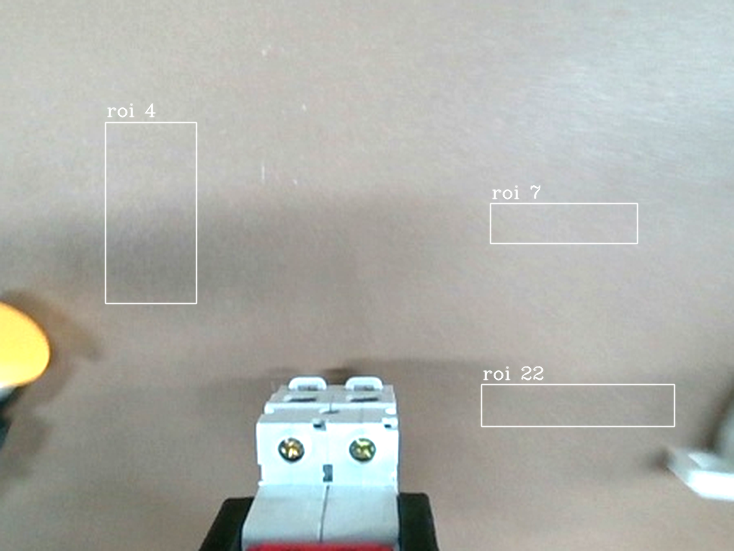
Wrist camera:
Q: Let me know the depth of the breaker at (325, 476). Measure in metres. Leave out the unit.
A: 0.155
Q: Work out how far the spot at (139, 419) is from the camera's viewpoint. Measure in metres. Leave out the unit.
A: 0.227
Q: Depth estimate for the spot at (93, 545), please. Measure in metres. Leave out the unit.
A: 0.236
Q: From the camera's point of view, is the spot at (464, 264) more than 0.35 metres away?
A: no
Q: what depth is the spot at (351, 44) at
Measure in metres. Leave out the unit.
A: 0.201
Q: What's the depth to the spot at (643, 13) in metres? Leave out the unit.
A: 0.191
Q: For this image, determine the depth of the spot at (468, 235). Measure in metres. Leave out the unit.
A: 0.206
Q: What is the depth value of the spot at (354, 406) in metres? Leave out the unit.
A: 0.168
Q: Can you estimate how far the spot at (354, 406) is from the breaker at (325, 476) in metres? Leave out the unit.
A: 0.021
